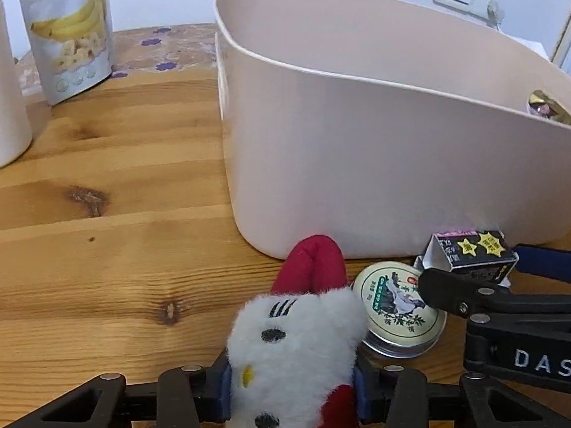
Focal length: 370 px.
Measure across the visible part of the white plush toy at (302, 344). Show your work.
True size ≈ 4.4 cm
Endpoints: (227, 342), (357, 346)
Size in pixels = sqrt((357 - 227)^2 + (346 - 342)^2) = 130 px
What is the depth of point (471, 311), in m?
0.14
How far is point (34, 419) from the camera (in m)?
0.06
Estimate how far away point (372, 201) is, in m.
0.16
